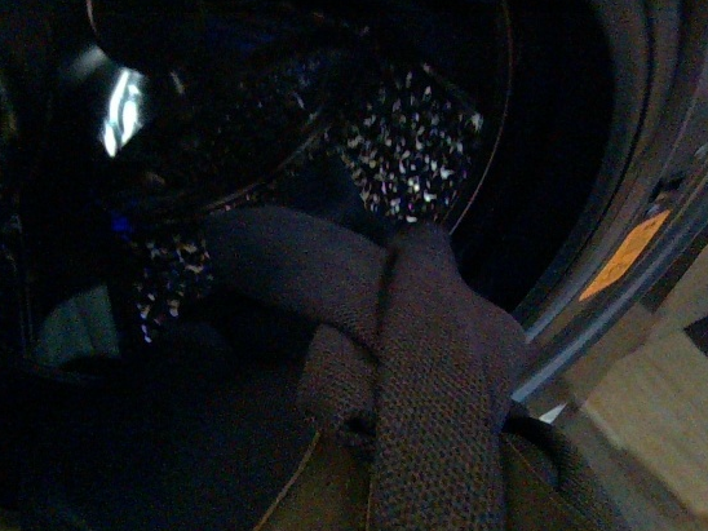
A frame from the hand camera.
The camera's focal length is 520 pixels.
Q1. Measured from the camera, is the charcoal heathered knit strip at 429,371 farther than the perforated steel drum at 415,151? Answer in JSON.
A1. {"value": false}

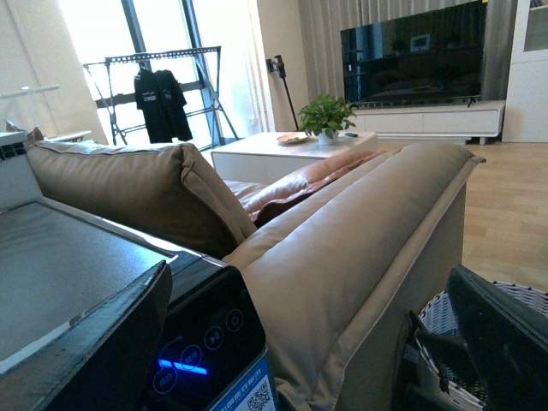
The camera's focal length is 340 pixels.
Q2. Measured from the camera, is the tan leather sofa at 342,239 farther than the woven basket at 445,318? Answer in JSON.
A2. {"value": false}

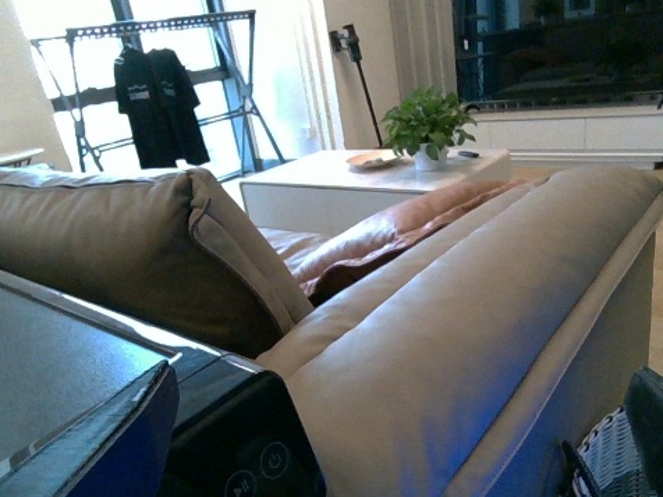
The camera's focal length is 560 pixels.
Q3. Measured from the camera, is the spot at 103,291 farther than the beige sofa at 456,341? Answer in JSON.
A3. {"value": true}

